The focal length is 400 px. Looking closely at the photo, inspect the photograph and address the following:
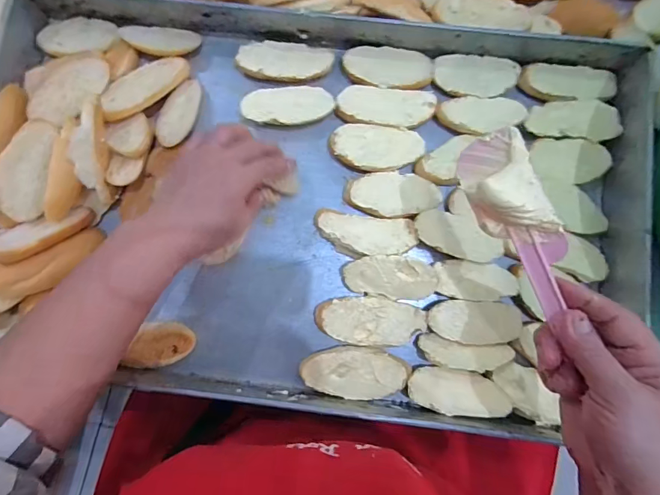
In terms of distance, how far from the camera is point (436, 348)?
37.5cm

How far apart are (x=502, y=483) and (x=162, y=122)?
0.491 metres

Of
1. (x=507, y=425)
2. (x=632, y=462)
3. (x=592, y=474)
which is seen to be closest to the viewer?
(x=632, y=462)

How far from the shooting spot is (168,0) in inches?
14.34

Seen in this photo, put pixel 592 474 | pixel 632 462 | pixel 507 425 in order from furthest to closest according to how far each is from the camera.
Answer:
pixel 507 425 → pixel 592 474 → pixel 632 462

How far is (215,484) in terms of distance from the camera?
207mm

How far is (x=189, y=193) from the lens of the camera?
31.0cm

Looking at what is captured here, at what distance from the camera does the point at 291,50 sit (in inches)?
15.61

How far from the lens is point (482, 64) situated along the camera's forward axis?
1.326 ft

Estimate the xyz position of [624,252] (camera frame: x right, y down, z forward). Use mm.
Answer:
(271, 4, 382)

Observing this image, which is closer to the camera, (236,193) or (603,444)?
(603,444)

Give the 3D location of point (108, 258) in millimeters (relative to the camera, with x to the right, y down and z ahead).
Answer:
(-160, 8, 277)

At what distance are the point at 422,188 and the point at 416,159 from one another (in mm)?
30

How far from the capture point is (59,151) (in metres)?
0.326

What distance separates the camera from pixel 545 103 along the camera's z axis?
0.402 metres

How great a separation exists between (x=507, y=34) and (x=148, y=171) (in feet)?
1.233

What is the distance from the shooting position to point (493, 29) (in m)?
0.384

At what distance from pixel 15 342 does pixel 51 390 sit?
42mm

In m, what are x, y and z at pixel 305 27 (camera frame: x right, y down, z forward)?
(-0.024, -0.215, 0.375)

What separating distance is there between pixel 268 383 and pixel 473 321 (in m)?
0.201

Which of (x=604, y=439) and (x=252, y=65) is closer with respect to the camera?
(x=604, y=439)

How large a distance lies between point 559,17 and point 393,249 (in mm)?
300
